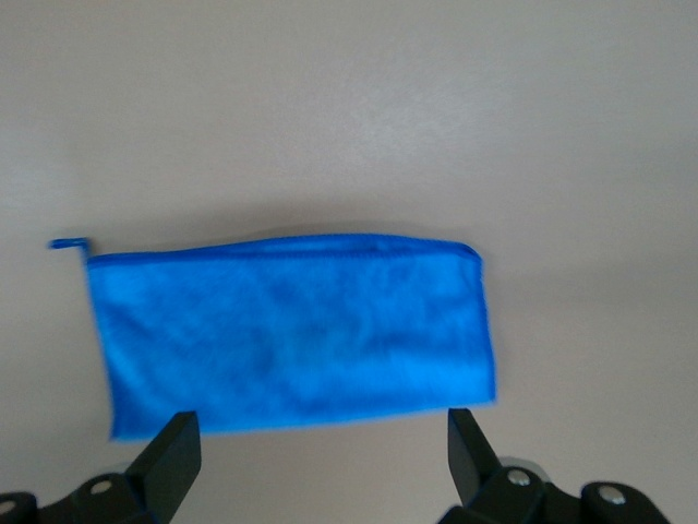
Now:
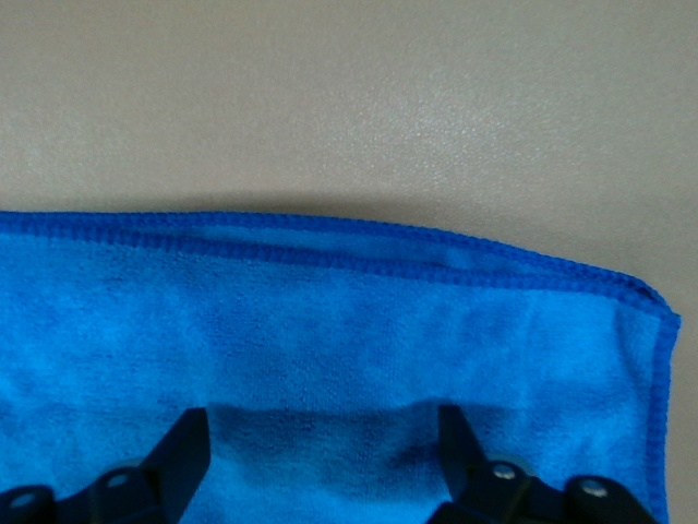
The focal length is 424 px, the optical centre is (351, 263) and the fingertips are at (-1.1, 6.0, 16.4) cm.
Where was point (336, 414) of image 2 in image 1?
[337, 323]
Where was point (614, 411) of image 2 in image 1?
[464, 306]
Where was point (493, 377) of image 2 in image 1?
[406, 297]
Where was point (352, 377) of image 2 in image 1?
[341, 306]
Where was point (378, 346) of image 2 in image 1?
[351, 290]
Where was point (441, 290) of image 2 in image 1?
[376, 261]
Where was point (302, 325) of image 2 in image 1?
[315, 286]
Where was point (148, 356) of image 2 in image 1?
[245, 310]
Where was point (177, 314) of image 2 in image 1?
[256, 289]
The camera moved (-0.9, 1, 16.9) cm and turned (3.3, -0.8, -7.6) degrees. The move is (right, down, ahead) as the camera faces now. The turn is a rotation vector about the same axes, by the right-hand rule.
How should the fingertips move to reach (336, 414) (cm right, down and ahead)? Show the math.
Match in image 1: (337, 323)
Lens distortion: small
Corrected for the turn = (337, 323) rotated by (-3.3, 0.8, 7.6) degrees = (333, 346)
Disparity in y = 346 - 414 = -68 px
Pixels from centre = 346 - 263 = 83 px
Depth = (focal length × move down - pixels from centre × move ahead) / disparity = (424 × 1 - 83 × 16.9) / (-68) = (424 - 1402.7) / (-68) = -978.7 / (-68) = 14.4 cm
Right of the camera = (x - centre x) × depth / focal length = (336 - 351) × 14.4 / 424 = -0.5 cm
Down from the camera = (y - centre y) × depth / focal length = (414 - 263) × 14.4 / 424 = 5.1 cm
From the fingertips = (right, down, depth) - fingertips = (-0.5, 5.1, 14.4) - (-1.1, 6.0, 16.4) = (0.6, -0.9, -2.0) cm
Would closing now pinch that exact spot? maybe
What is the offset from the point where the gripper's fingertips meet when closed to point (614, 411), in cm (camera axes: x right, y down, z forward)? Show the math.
Match in image 1: (464, 306)
Lens distortion: small
Corrected for the turn = (464, 306) rotated by (-3.3, 0.8, 7.6) degrees = (463, 346)
Disparity in x = 463 - 614 = -151 px
Pixels from centre = 463 - 351 = 112 px
Depth = (focal length × move right - pixels from centre × move ahead) / disparity = (424 × (-0.9) - 112 × 16.9) / (-151) = (-381.6 - 1892.8) / (-151) = -2274.4 / (-151) = 15.1 cm
Right of the camera = (x - centre x) × depth / focal length = (614 - 351) × 15.1 / 424 = 9.4 cm
Down from the camera = (y - centre y) × depth / focal length = (411 - 263) × 15.1 / 424 = 5.3 cm
From the fingertips = (right, down, depth) - fingertips = (9.4, 5.3, 15.1) - (-1.1, 6.0, 16.4) = (10.5, -0.7, -1.3) cm
Would closing now pinch that exact spot? no
